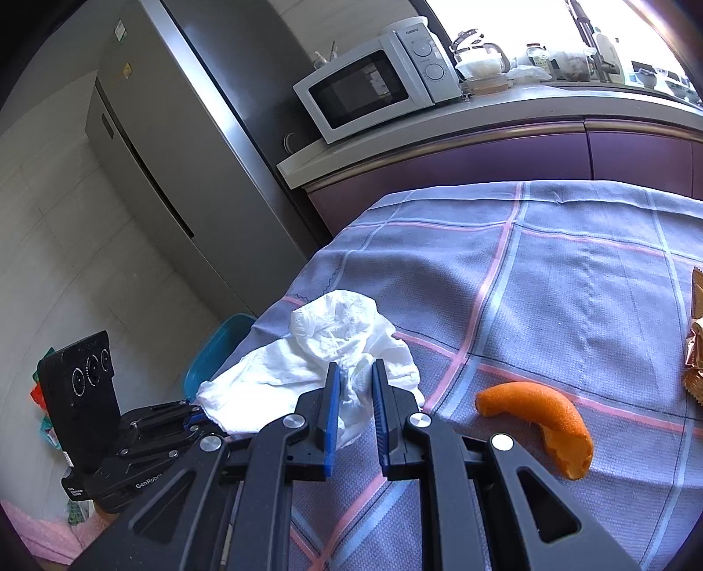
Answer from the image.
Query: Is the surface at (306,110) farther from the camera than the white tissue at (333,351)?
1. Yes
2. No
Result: 1. Yes
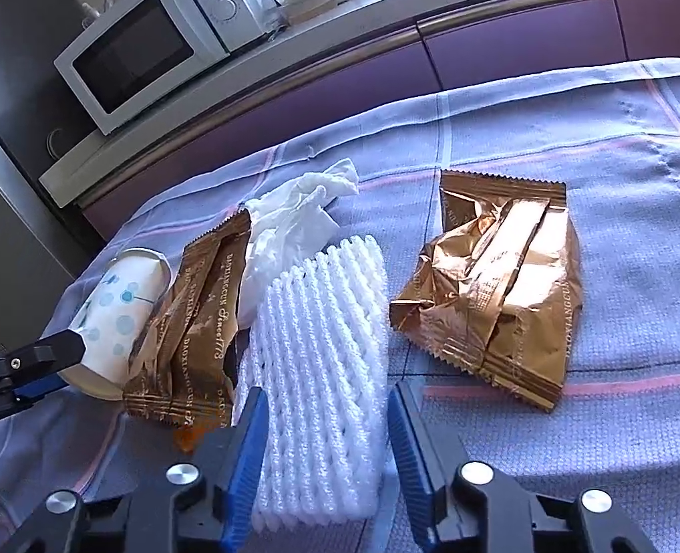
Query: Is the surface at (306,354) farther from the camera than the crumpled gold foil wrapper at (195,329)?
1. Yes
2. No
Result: 2. No
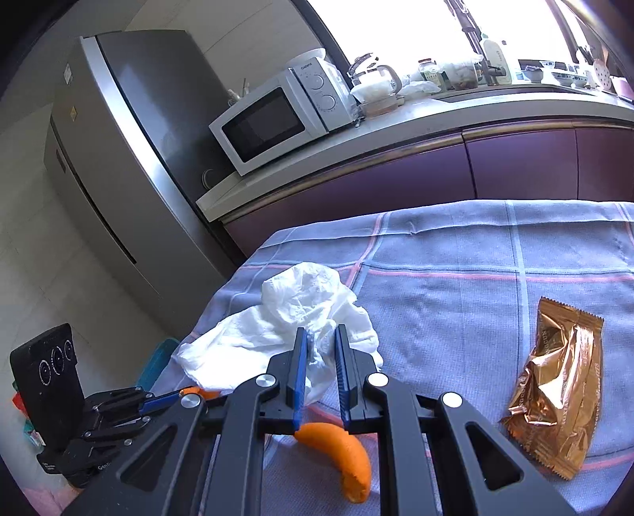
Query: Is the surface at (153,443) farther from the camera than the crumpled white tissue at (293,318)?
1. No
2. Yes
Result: 1. No
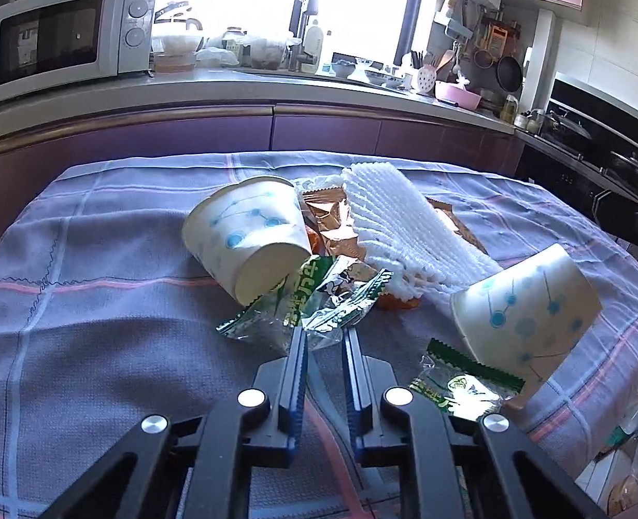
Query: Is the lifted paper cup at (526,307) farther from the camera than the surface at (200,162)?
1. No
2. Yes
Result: 1. No
